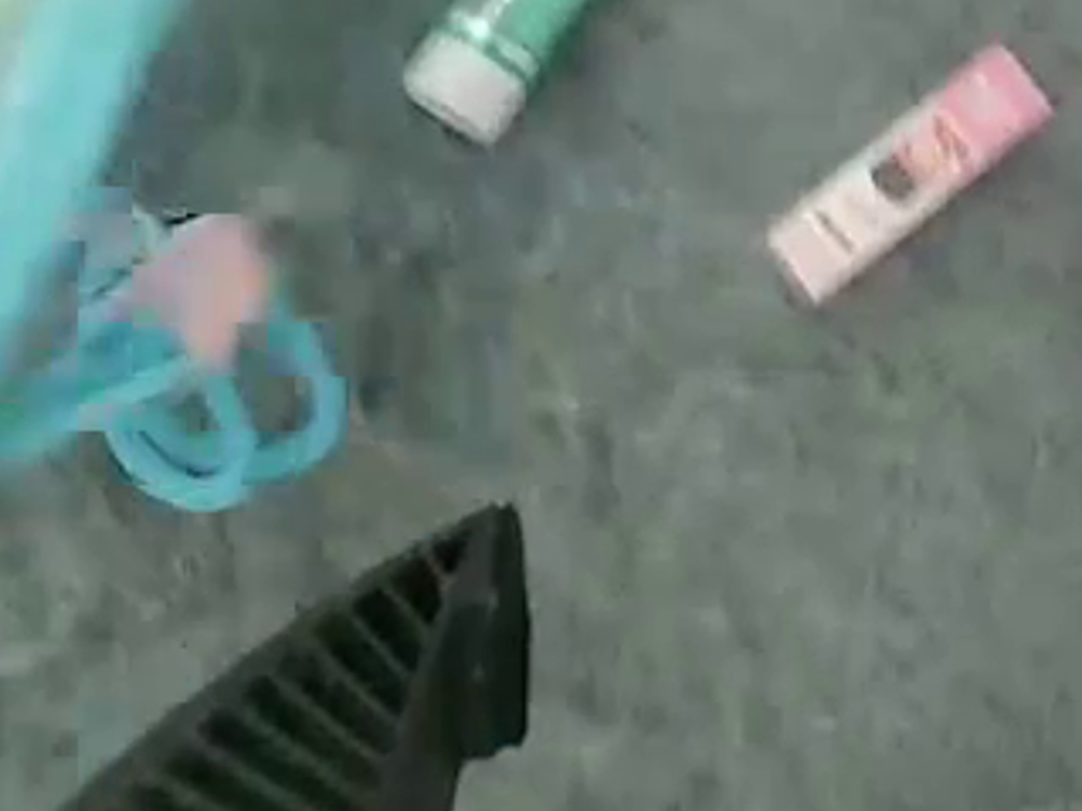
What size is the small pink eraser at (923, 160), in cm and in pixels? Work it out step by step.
Actual span ≈ 6.2 cm
Edge pixels: (786, 273), (1027, 75)
Span in pixels = sqrt((1027 - 786)^2 + (273 - 75)^2) = 312 px
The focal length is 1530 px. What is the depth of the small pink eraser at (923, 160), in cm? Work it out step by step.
Depth = focal length * actual span / span in pixels = 1530 * 6.2 / 312 = 30.4 cm
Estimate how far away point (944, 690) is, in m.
0.30
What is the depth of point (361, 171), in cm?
29.7
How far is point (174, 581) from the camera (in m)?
0.29
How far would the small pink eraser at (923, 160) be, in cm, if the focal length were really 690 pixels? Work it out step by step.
Depth = focal length * actual span / span in pixels = 690 * 6.2 / 312 = 13.7 cm
